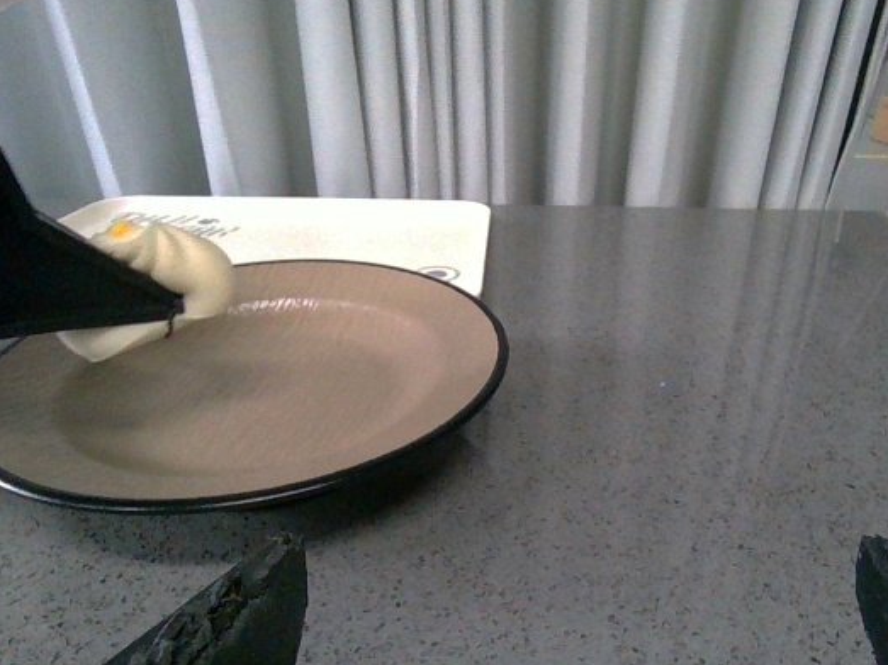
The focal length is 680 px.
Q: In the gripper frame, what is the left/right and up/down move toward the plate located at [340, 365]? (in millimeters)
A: left by 98, down by 87
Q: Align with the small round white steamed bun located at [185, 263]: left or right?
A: left
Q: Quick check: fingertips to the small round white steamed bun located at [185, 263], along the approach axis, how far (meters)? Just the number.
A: 0.195
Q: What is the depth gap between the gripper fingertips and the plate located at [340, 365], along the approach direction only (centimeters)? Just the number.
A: 23.4
